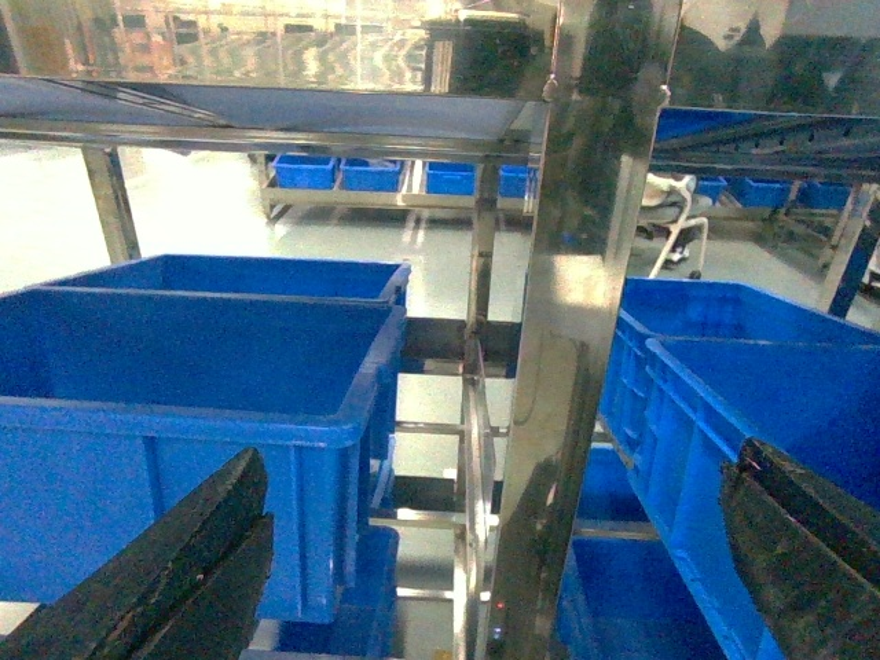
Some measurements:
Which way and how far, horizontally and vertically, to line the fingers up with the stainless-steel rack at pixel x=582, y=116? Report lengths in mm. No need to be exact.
34 mm to the right, 43 mm up
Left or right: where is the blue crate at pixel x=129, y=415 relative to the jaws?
left
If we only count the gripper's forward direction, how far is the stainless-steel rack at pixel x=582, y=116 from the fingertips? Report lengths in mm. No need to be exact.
approximately 114 mm
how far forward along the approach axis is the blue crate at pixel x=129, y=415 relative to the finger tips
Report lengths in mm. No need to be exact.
approximately 202 mm
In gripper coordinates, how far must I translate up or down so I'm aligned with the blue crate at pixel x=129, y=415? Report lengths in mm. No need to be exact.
146 mm down
